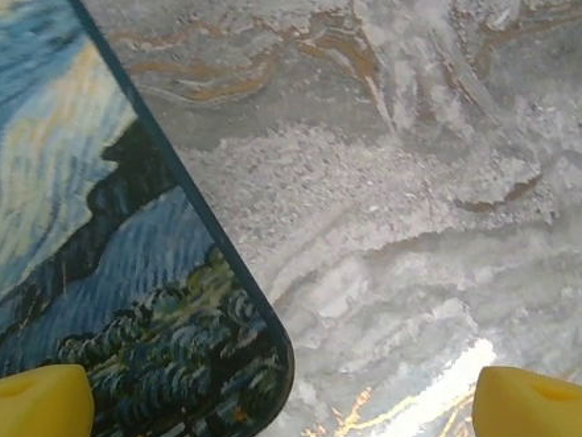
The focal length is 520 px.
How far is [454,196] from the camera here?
0.196 metres

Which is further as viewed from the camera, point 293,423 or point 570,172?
point 570,172

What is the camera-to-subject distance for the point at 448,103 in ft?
0.647

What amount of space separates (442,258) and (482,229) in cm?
2.0

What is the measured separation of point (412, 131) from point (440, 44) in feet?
0.120

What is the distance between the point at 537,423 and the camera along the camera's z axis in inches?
2.90

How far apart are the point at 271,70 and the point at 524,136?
10.3cm

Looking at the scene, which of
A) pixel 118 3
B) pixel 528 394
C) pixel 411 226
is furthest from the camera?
pixel 411 226

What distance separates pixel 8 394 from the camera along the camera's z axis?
78mm

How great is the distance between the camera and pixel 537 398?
0.254ft

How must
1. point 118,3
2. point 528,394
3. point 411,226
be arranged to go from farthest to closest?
1. point 411,226
2. point 118,3
3. point 528,394

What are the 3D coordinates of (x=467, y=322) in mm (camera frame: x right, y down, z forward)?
(66, 39, 195)

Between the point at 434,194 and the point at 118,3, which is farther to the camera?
the point at 434,194

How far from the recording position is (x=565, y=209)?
20.7cm

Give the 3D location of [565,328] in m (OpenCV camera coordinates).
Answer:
(0.107, 0.042, 0.205)

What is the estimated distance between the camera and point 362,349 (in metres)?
0.185

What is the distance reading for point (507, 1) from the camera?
0.205 m

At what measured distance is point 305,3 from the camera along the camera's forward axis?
0.186 meters

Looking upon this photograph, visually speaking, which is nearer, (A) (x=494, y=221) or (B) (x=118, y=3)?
(B) (x=118, y=3)

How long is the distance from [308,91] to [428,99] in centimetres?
4.7

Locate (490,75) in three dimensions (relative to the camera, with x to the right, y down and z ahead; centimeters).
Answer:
(7.8, -5.6, 20.2)

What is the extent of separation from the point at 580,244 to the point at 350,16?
5.00 inches

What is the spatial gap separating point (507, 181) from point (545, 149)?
0.072ft
